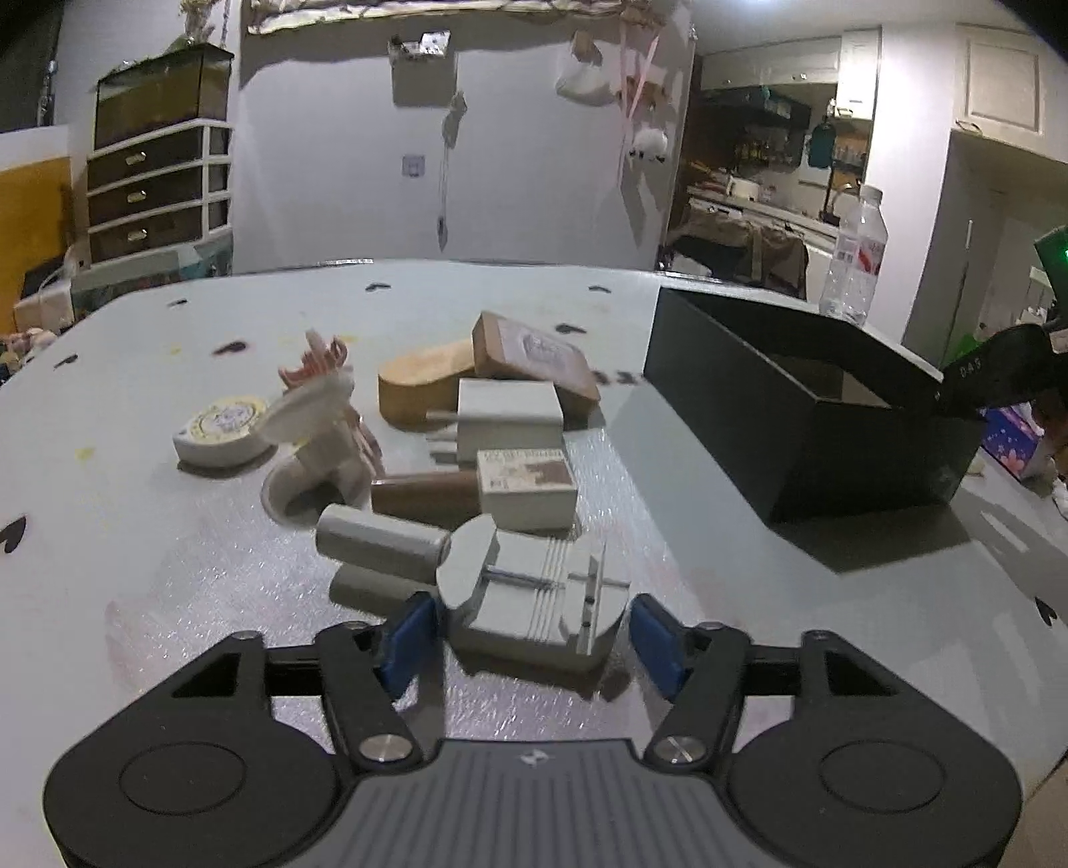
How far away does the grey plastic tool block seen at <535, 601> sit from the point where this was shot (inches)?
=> ~6 in
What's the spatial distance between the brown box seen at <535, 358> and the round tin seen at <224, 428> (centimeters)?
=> ~17 cm
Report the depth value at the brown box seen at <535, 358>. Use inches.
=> ~11 in
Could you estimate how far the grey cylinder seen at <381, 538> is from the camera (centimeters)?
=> ~16 cm
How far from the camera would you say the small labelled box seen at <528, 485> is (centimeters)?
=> ~20 cm
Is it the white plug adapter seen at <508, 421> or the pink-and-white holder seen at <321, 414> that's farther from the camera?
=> the white plug adapter
